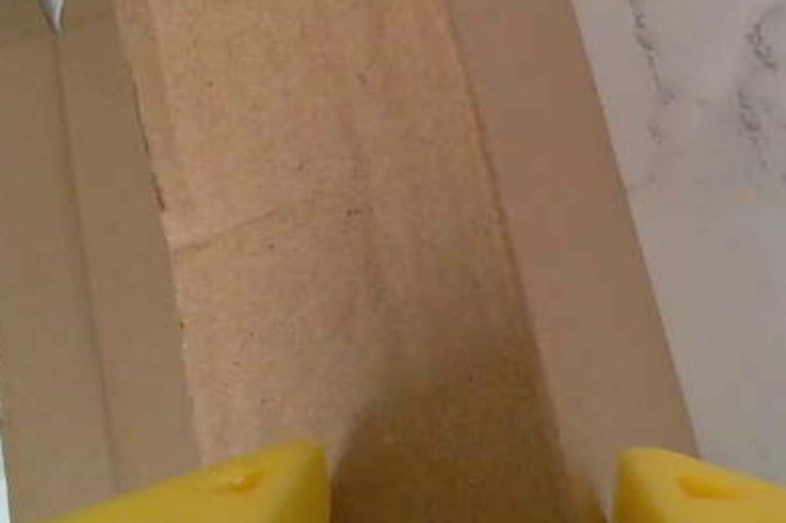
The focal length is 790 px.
distance from fingertips to the brown cardboard paper box seen at column 297, row 191	4.1 centimetres
